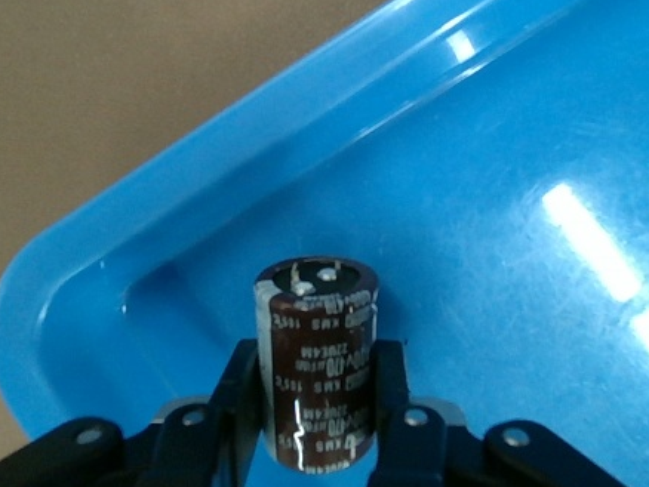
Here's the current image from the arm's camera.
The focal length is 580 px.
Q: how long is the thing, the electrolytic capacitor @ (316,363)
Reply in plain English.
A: My estimate is 5.2 cm.
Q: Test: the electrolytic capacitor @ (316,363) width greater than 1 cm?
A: yes
